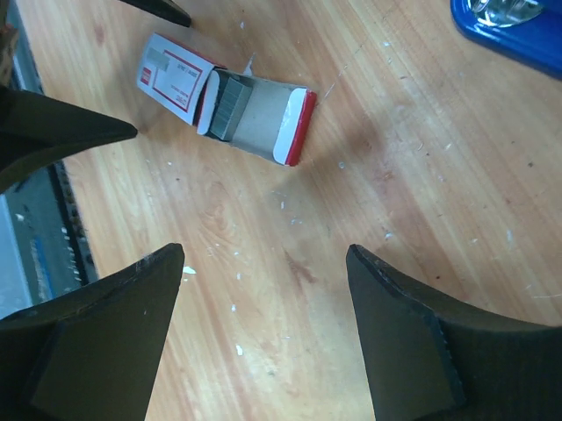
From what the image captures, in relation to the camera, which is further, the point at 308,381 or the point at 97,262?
the point at 97,262

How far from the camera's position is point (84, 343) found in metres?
0.075

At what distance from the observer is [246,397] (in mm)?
210

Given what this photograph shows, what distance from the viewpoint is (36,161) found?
7.39 inches

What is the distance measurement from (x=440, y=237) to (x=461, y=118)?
0.048 m

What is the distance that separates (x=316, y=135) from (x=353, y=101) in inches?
0.96

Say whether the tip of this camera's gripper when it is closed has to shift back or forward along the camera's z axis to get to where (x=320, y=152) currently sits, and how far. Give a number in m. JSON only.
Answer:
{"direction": "forward", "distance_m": 0.023}

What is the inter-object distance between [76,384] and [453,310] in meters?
0.085

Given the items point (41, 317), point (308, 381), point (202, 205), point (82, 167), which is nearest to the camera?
point (41, 317)

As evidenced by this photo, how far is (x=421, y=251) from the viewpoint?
0.481 ft

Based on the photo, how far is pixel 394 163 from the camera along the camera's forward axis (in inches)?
5.95

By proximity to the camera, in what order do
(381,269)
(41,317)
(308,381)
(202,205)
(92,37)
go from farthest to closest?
1. (92,37)
2. (202,205)
3. (308,381)
4. (381,269)
5. (41,317)

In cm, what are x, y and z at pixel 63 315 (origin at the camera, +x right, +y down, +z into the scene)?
(-4.7, 2.3, 7.4)

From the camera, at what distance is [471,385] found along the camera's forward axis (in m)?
0.058

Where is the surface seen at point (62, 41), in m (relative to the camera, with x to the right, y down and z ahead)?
(-0.208, -0.161, 0.325)

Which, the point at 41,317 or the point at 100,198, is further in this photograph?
the point at 100,198

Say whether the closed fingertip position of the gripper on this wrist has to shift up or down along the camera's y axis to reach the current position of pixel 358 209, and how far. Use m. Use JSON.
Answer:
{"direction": "up", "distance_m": 0.019}

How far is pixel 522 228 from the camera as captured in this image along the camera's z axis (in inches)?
4.93

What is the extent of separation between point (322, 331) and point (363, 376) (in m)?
0.028

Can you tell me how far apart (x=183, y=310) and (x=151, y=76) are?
0.531 ft

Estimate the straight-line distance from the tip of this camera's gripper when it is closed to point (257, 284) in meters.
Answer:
0.057

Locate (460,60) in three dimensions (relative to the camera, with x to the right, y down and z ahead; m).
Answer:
(0.072, -0.058, 0.134)

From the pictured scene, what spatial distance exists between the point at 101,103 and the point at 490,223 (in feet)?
0.978

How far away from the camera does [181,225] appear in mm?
237

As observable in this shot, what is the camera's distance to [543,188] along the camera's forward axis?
0.397 feet

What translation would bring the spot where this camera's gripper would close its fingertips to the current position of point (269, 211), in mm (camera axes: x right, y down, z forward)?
(1, -18, 44)

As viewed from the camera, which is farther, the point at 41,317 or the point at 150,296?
the point at 150,296
